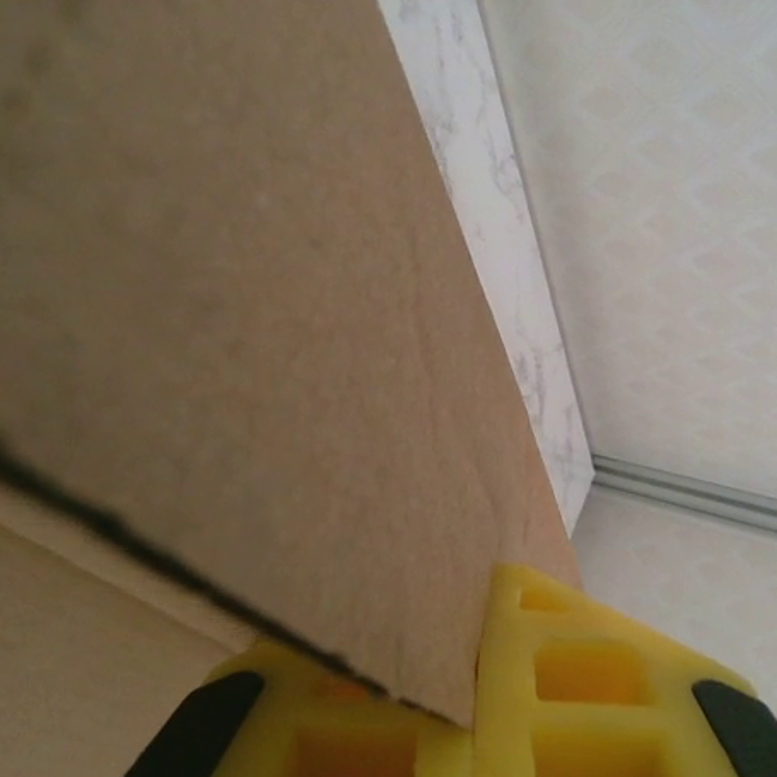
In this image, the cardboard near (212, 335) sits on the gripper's left.
